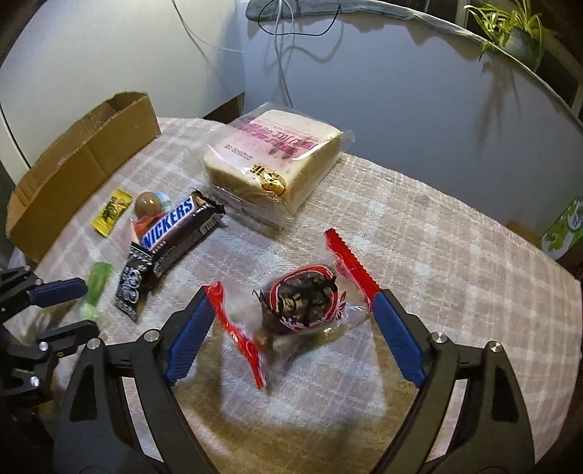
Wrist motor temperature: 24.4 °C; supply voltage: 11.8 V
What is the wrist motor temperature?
24.4 °C
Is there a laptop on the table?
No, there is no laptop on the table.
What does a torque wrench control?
How tightly a bolt is turned
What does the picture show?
A robot gripper reaches toward a clear, red-edged packet on a patterned tablecloth, with other small packages, a cardboard box and some green leaves around it.
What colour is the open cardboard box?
The open cardboard box is brown.
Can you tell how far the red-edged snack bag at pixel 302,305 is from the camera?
97 mm.
